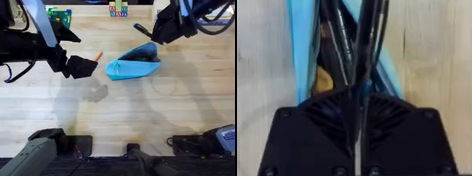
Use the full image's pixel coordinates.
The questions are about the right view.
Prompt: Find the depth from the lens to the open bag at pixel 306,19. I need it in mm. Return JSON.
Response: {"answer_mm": 273}

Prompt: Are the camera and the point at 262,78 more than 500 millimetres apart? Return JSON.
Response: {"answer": false}

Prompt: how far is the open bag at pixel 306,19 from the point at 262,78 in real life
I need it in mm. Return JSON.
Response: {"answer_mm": 126}

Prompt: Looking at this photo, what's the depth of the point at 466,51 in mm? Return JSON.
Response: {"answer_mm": 387}

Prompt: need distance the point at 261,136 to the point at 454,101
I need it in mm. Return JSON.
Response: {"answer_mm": 256}

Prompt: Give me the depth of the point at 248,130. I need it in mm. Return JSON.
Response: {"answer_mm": 367}

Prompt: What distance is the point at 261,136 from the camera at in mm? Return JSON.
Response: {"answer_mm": 369}

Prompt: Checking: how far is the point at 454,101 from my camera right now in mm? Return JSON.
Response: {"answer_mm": 390}

